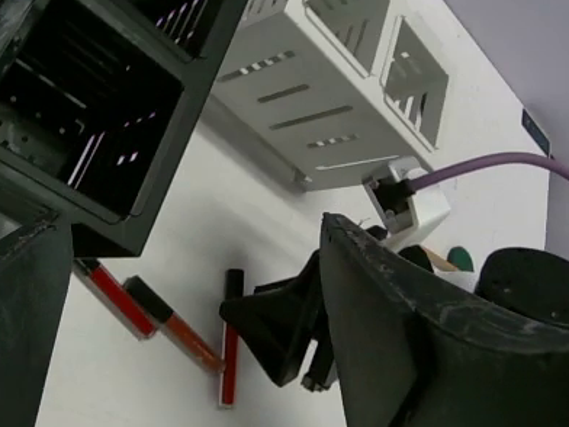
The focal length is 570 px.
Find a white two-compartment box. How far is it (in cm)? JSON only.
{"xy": [333, 71], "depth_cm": 37.5}
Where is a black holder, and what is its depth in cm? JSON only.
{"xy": [61, 98], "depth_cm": 33.9}
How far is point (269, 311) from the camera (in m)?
0.39
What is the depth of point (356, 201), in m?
0.58
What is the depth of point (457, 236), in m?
0.70
